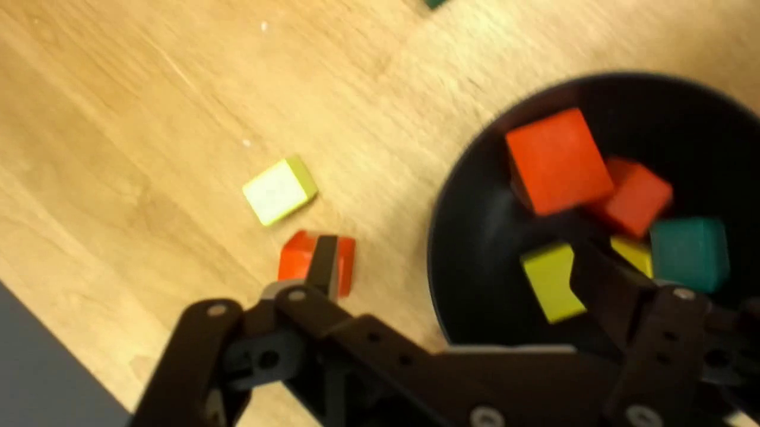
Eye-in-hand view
(1) Which sits in front relative to the camera, the yellow block @ [281, 191] or the orange block @ [559, 157]?
Solution: the orange block
(2) How long is the yellow block @ [281, 191] in reality?
Solution: around 1.7 inches
(3) Depth estimate for the red block @ [297, 258], please.
Solution: around 10.3 inches
(4) I'm curious how wide the yellow block @ [281, 191] is.
Solution: around 1.2 inches
